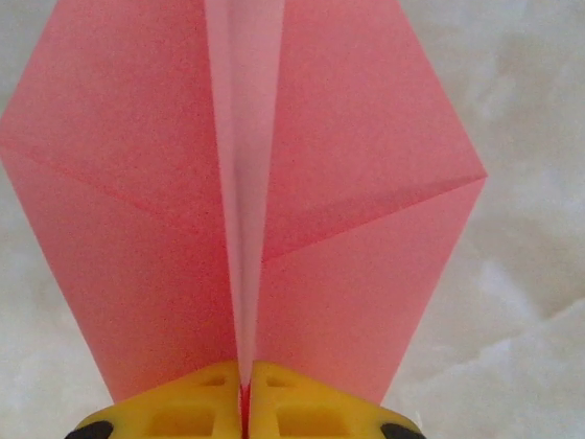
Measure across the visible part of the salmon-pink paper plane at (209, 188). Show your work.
True span ≈ 13.9 cm
Edge pixels: (16, 188), (481, 188)
Apparent span = 481 - 16 = 465 px
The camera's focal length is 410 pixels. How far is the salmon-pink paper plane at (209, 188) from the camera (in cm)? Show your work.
Distance from the camera = focal length * true span / apparent span = 410 * 13.9 / 465 = 12.3 cm
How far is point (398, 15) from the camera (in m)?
0.121
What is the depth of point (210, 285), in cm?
11.3
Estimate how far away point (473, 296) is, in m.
0.125
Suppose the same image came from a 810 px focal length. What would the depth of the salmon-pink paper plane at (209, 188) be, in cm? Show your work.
Distance from the camera = focal length * true span / apparent span = 810 * 13.9 / 465 = 24.2 cm
